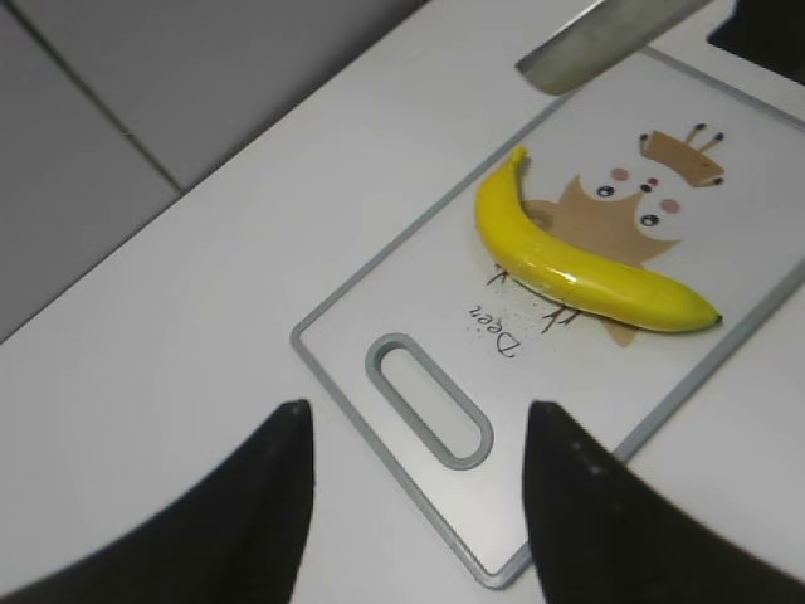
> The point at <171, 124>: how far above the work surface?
6.6 cm
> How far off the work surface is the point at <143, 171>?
4.8 cm
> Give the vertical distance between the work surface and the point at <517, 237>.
4.2 cm
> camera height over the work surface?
39.5 cm
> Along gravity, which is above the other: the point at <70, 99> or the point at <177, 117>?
the point at <70, 99>
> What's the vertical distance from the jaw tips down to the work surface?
27.8 cm
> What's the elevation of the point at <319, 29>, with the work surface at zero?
4.6 cm
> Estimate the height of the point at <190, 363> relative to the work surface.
0.0 cm
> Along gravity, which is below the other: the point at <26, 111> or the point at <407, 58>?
the point at <407, 58>
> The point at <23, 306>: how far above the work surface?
1.8 cm
